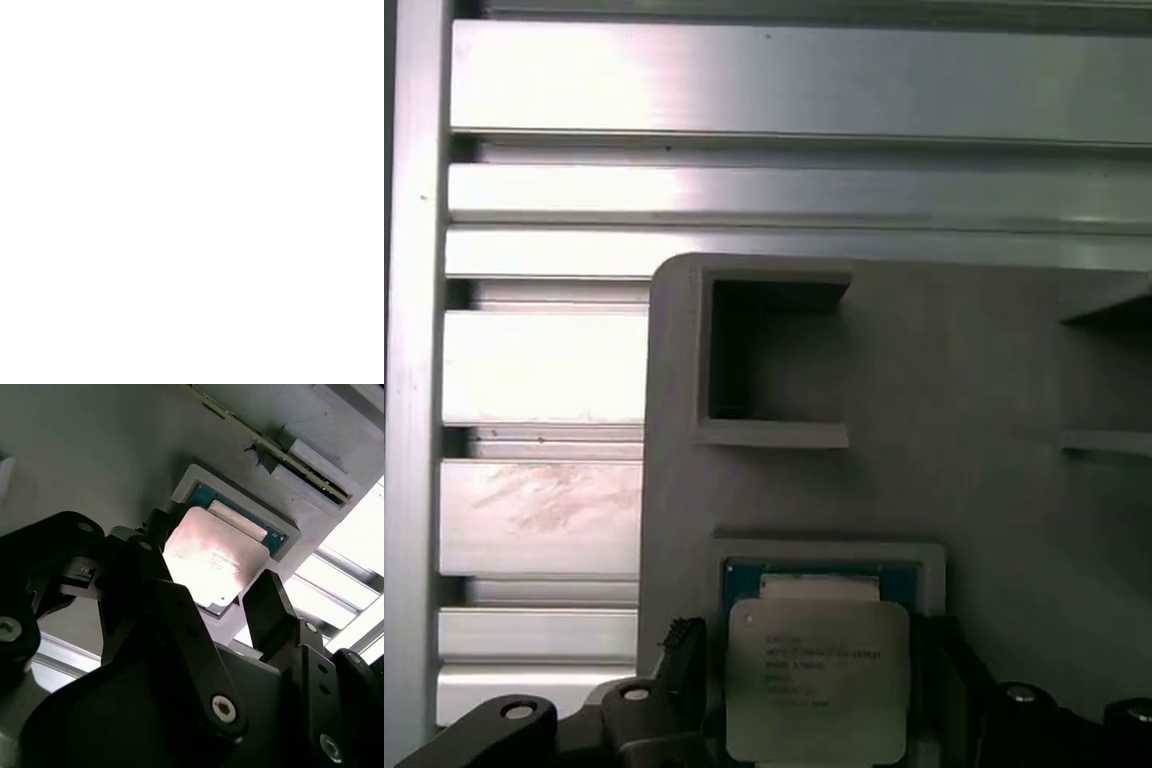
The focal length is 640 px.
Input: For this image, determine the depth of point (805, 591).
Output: Around 15 cm.
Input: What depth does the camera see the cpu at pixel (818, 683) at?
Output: Around 15 cm.
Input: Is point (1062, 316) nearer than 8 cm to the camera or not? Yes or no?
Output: No.
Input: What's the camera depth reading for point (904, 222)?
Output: Around 17 cm.
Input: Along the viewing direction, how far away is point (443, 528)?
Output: Around 17 cm.
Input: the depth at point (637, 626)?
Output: Around 17 cm.
